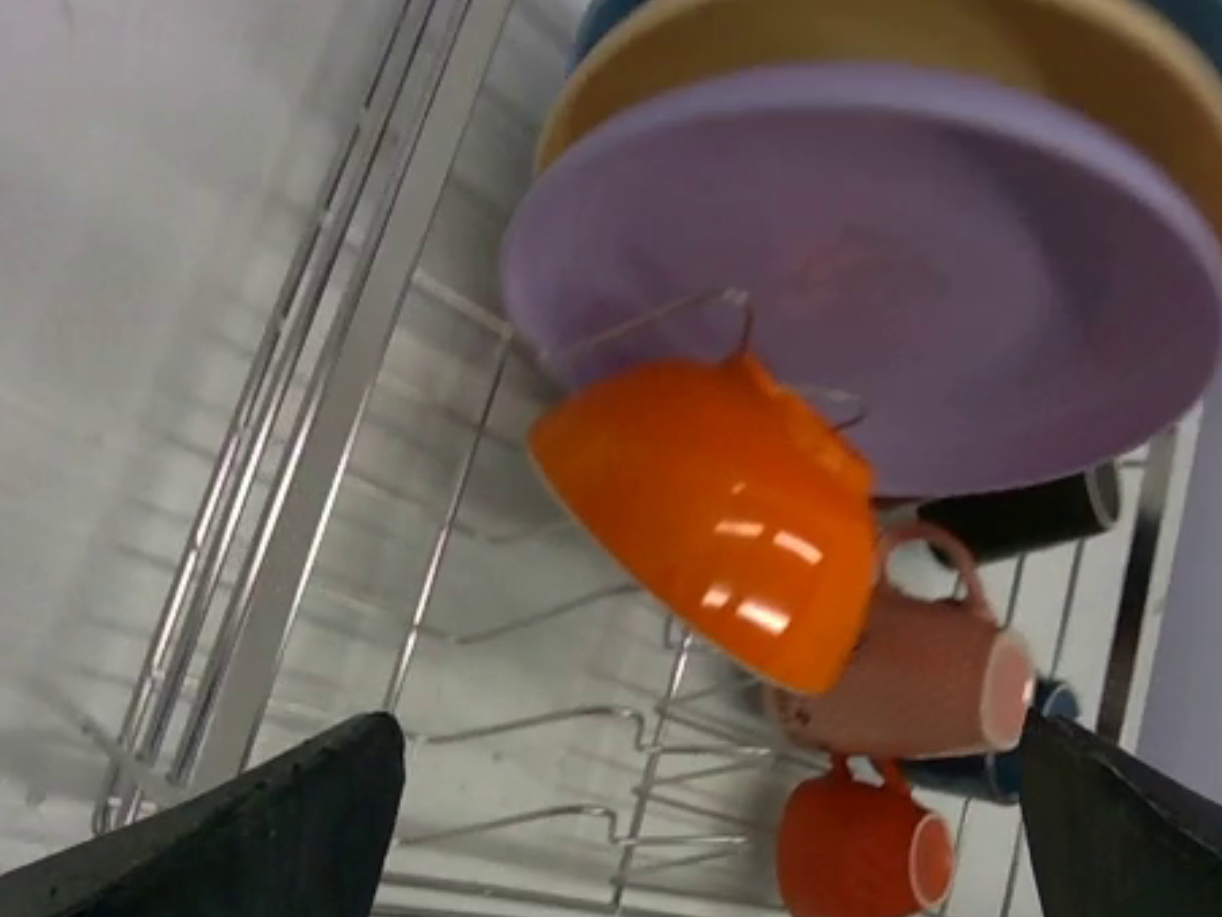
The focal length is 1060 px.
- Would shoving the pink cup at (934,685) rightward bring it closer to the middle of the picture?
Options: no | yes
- no
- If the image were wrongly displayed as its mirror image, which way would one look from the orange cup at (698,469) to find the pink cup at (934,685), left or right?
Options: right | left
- left
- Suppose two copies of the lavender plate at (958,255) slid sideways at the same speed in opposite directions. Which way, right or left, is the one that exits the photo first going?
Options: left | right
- right
